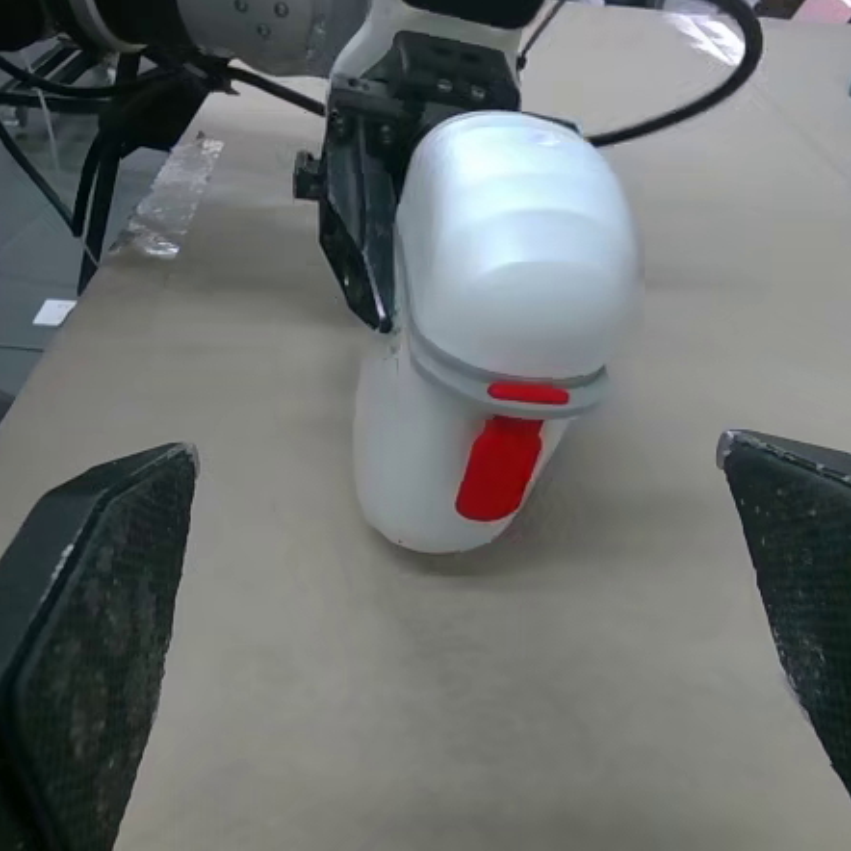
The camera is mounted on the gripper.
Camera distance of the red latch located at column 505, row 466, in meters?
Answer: 0.161
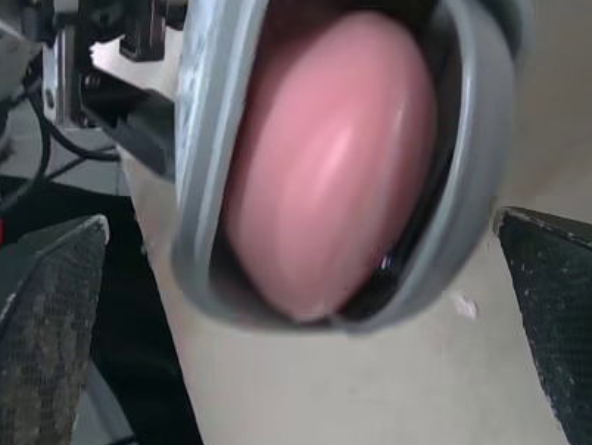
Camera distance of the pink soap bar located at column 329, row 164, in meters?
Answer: 0.070
